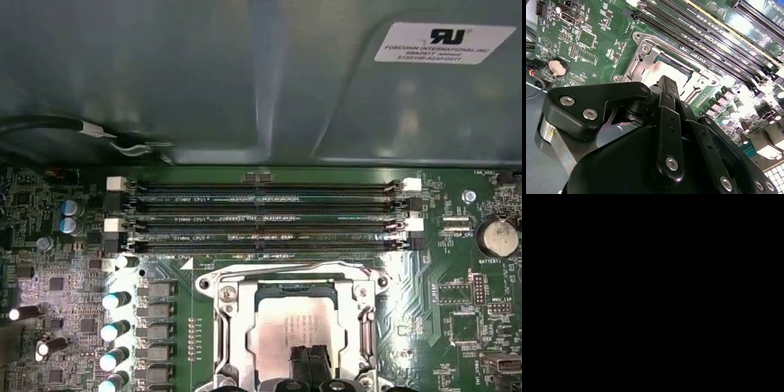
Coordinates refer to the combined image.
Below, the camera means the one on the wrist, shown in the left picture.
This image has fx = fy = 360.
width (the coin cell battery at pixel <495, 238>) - 2.3 cm
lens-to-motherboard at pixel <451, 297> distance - 19.6 cm
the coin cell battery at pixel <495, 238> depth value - 19.5 cm
